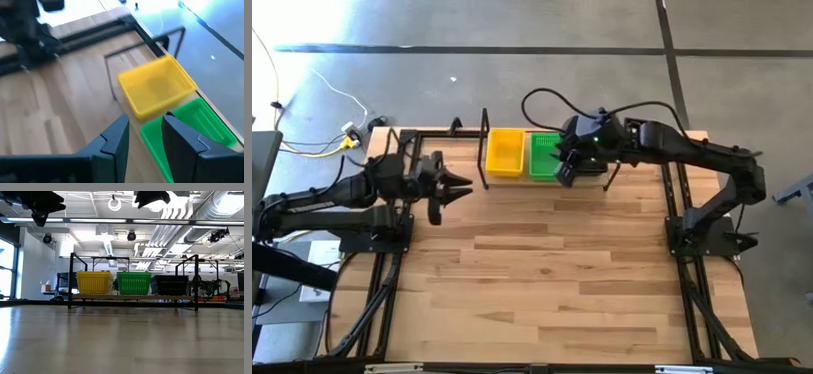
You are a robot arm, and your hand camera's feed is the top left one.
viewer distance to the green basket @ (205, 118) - 0.351 metres.
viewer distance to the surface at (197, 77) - 1.573 metres.
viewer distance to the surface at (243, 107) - 1.373 metres.
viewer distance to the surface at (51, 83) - 0.534 metres.
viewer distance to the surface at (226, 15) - 2.087 metres.
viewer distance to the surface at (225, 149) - 0.061 metres.
